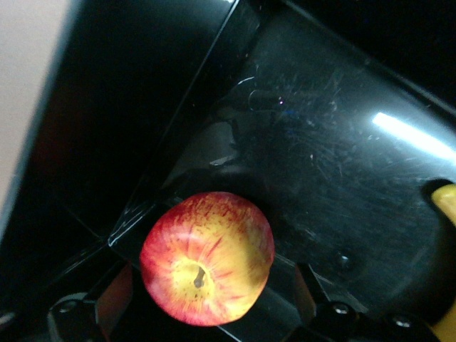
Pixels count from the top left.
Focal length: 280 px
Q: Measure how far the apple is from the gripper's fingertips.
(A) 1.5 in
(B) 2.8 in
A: A
